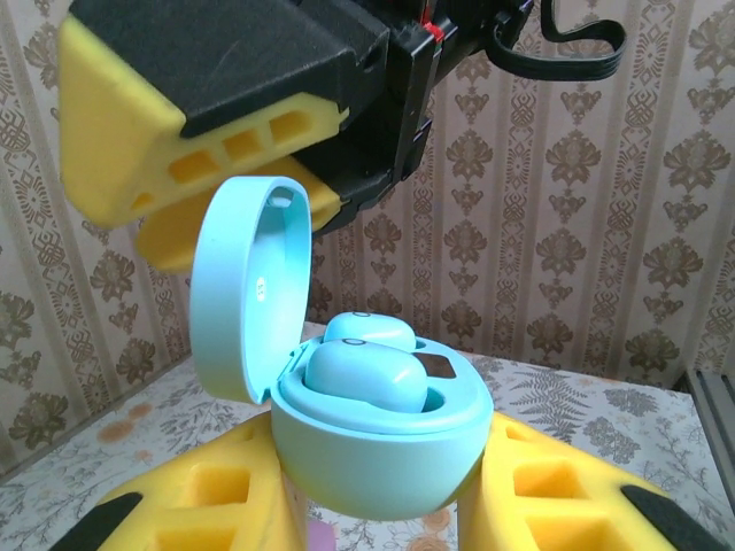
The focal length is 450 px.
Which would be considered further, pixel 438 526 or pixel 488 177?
pixel 488 177

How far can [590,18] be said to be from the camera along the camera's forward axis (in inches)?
21.39

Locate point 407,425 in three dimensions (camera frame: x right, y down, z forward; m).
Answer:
(0.005, 0.021, 0.063)

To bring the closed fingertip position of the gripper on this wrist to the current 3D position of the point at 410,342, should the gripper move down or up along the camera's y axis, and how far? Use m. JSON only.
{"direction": "up", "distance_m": 0.020}

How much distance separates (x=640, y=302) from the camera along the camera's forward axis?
629 millimetres

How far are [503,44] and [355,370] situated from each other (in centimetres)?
12.4

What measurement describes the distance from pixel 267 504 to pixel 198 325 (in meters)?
0.028

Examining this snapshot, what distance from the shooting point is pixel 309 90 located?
91mm

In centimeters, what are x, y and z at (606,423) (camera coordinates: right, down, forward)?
(28.7, 17.9, 54.0)

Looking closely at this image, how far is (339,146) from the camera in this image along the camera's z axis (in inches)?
5.99

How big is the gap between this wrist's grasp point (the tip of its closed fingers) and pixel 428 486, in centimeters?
2.9

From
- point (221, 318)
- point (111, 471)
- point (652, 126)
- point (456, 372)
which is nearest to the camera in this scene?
point (221, 318)

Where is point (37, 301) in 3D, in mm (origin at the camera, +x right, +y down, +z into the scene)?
(-399, 30, 529)

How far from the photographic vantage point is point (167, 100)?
8.3 centimetres

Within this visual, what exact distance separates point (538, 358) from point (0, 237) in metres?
0.741

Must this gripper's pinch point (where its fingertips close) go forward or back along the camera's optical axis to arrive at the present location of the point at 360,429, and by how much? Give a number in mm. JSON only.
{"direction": "back", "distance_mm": 30}

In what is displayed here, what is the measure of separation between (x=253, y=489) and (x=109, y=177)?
0.232 feet

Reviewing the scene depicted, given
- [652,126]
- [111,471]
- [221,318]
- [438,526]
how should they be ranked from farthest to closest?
[652,126], [111,471], [438,526], [221,318]

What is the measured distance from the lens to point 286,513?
0.067 m

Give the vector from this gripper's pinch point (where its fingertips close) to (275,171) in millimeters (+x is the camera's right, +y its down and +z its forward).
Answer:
(-33, -68, 49)

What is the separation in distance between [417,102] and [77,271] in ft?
1.950

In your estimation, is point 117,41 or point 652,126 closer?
point 117,41

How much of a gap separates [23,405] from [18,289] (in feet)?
0.463

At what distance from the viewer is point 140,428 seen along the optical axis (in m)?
0.559

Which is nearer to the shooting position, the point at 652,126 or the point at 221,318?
the point at 221,318

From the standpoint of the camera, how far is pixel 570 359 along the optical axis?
0.702 metres

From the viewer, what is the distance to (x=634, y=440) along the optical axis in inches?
20.18
